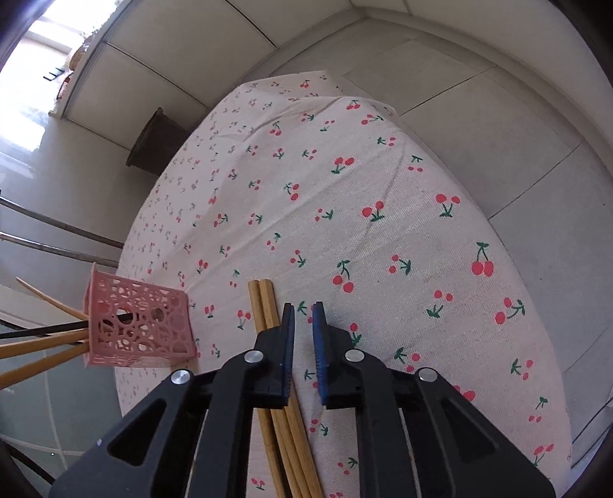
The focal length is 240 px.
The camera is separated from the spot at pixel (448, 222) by 0.10 m.
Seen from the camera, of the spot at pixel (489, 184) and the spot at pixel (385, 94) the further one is the spot at pixel (385, 94).
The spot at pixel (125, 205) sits 0.73 m from the camera.
